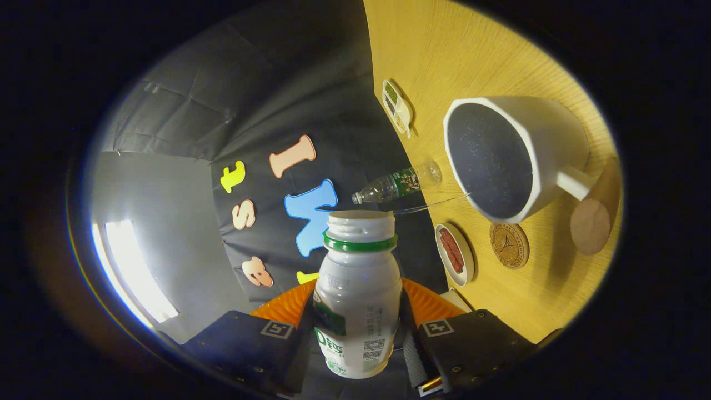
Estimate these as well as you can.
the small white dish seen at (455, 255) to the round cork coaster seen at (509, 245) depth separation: 20.0 cm.
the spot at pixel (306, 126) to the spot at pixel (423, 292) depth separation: 78.3 cm.
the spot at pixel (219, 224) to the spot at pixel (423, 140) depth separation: 64.2 cm.
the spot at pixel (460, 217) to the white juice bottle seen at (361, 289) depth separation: 27.3 cm.
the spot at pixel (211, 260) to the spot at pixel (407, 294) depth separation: 101.4 cm.
